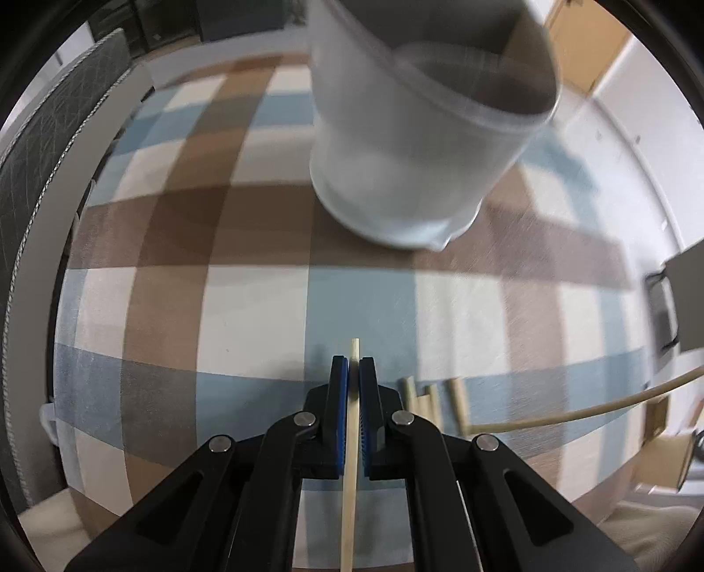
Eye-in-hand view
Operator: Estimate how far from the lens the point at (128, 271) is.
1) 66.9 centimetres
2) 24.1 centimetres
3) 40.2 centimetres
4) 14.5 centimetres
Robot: 4)
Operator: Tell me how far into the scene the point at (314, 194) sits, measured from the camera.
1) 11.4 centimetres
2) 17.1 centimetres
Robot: 2)
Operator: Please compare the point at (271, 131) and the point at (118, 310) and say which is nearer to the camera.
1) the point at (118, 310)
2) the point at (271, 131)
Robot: 1)
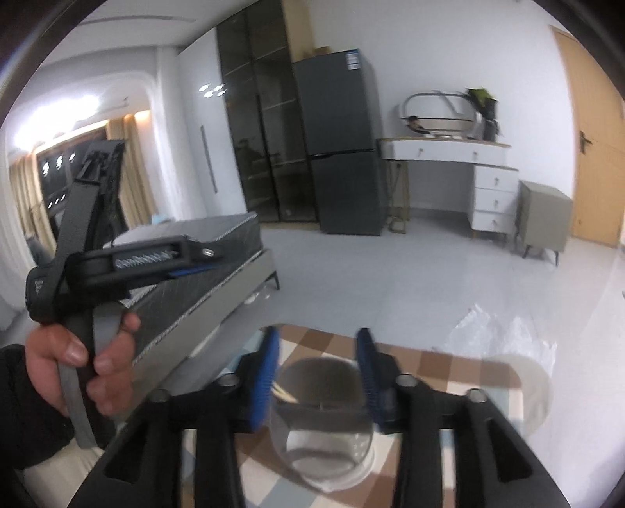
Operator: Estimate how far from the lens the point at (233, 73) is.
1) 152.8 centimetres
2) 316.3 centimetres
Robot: 1)
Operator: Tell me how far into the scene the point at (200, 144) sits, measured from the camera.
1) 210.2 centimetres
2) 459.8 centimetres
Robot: 1)
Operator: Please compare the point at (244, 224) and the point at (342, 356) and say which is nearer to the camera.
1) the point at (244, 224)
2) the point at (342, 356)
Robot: 2)
